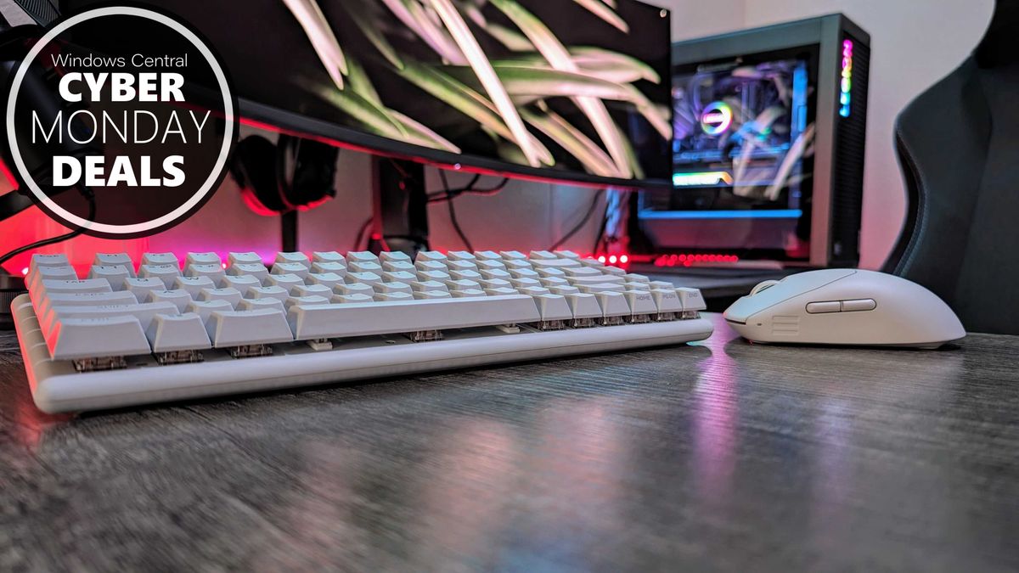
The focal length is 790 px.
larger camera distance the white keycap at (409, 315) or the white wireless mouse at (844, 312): the white wireless mouse
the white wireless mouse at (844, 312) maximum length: 12 cm
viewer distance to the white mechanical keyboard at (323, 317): 32 cm
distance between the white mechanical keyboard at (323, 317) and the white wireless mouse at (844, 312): 26 cm
